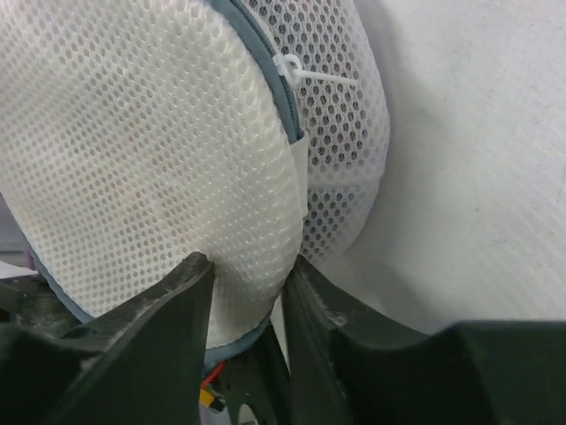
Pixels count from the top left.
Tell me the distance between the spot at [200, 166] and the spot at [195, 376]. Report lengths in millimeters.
It's about 67 millimeters.
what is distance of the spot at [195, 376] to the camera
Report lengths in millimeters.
The spot at [195, 376] sits about 119 millimeters away.
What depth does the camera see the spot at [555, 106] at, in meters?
The spot at [555, 106] sits about 0.103 meters away.
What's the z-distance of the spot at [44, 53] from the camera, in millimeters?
125 millimeters from the camera.
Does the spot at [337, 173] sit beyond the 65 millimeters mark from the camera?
yes
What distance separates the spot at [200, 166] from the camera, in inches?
Maybe 4.9 inches.
